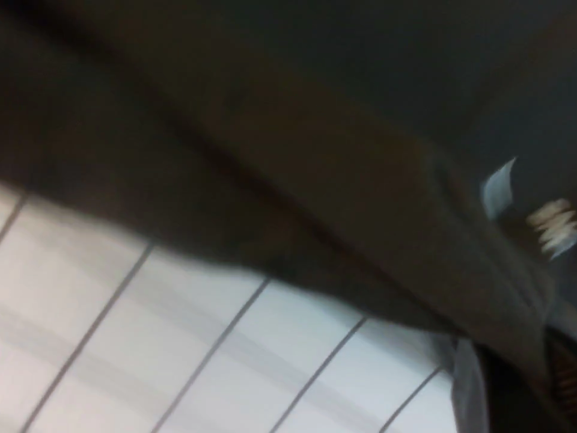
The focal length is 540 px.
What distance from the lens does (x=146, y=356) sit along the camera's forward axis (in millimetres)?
237

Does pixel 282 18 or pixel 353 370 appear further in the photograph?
pixel 353 370

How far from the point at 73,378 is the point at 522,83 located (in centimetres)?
22.6

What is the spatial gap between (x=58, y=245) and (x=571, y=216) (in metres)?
0.22

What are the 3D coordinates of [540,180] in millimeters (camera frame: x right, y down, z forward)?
(113, -16, 243)

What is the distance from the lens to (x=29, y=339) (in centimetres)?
22.7

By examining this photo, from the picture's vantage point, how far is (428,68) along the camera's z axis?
0.22 metres

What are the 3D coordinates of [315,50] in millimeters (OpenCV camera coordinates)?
(10, -64, 211)

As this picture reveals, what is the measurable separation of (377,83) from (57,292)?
0.15m

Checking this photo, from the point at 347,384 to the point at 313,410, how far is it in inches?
0.80

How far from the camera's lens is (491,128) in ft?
0.76

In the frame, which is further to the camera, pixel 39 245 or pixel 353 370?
pixel 353 370

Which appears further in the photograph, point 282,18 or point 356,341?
point 356,341

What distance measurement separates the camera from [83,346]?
0.758 ft

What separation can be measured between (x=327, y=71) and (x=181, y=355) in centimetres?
13.5

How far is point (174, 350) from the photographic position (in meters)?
0.24

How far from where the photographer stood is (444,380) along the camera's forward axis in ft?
0.85

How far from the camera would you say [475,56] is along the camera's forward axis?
8.69 inches

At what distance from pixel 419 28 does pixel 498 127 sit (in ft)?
0.18

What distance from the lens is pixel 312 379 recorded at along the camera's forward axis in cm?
25.1

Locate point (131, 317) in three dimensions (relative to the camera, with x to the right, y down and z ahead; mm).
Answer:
(-66, 43, 231)
